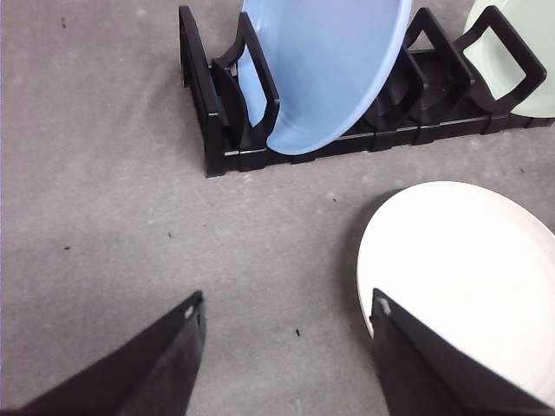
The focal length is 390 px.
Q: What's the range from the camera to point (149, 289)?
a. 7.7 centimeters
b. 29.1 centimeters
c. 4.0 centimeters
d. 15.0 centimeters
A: b
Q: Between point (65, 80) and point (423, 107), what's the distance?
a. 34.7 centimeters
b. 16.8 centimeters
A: a
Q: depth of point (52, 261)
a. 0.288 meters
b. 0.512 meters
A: a
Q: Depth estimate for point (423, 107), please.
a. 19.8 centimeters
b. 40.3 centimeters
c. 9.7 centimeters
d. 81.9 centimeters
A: b
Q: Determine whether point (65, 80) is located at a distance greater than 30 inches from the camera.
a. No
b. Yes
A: a
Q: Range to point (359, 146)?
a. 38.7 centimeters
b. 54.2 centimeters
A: a
